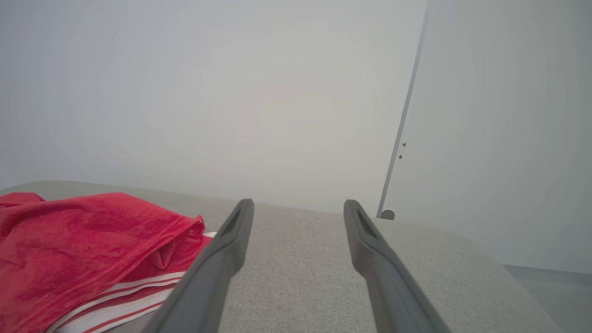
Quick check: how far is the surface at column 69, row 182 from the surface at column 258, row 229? About 53.8 cm
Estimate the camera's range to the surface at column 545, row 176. About 63.1 cm
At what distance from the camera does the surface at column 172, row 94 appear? About 60.9 cm
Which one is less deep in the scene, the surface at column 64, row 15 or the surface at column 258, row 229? The surface at column 258, row 229
